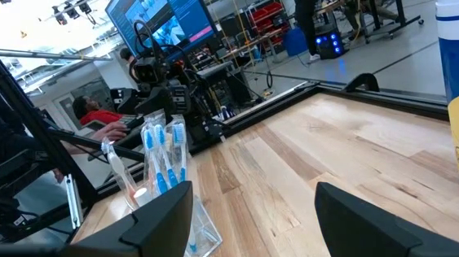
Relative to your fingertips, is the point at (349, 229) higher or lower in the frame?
In the frame, the point at (349, 229) appears lower than the fingertips.
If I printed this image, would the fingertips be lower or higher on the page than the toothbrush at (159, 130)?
The fingertips are lower in the image.
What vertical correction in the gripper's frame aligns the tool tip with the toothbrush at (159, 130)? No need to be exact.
Move 5 cm down.
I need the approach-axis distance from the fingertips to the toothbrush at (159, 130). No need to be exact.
About 26 cm.
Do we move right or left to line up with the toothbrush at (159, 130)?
Easy: left.
